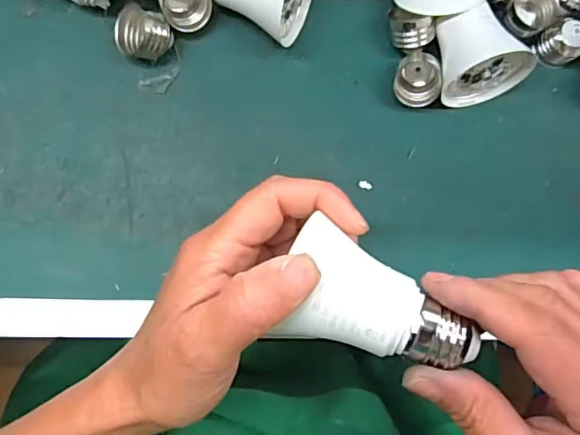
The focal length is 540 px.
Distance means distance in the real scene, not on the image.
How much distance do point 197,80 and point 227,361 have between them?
0.586 ft

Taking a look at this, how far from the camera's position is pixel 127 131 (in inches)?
11.94

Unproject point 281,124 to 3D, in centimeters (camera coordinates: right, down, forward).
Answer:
(-0.5, -5.4, 31.2)

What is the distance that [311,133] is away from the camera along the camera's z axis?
31.4cm

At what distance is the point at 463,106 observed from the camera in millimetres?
320

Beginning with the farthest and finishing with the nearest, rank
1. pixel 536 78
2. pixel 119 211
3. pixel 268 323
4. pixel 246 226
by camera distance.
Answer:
pixel 536 78, pixel 119 211, pixel 246 226, pixel 268 323

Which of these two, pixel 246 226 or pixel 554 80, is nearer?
pixel 246 226

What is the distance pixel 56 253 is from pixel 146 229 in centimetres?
4.9

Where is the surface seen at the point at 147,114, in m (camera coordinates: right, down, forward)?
(-0.081, -0.059, 0.305)

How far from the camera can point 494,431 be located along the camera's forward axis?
0.625ft

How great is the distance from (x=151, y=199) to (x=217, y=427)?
139 millimetres

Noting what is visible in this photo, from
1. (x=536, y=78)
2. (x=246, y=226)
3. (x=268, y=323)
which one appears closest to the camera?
(x=268, y=323)

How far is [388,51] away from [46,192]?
0.214 metres

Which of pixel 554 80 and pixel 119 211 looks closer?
pixel 119 211

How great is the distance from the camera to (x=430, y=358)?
0.197 meters

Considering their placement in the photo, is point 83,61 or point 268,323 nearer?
point 268,323

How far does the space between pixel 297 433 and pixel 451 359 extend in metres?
0.154

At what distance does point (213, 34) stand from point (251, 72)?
31 mm

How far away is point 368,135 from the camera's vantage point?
31.7 cm

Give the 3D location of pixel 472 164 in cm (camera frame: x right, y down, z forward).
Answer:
(11.0, -3.2, 32.2)

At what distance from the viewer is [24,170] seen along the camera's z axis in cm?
29.6

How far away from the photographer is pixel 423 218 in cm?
31.6

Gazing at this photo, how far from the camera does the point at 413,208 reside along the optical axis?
1.037ft
